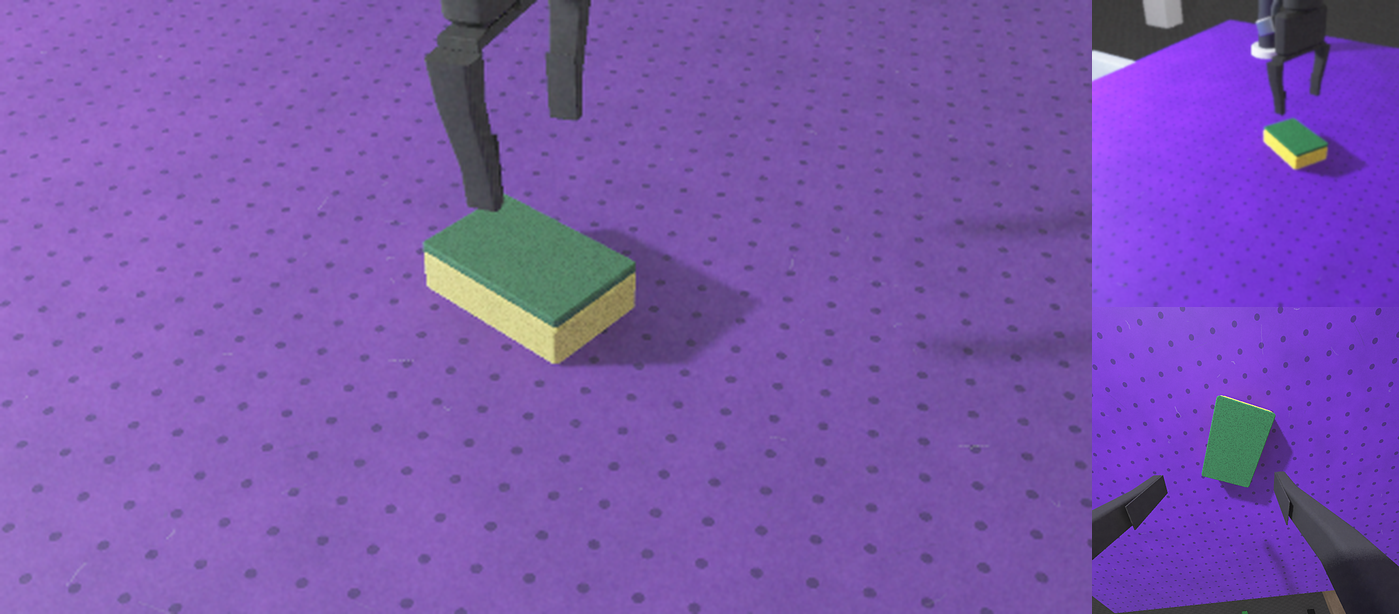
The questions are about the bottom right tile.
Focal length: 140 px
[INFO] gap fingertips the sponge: 65 millimetres
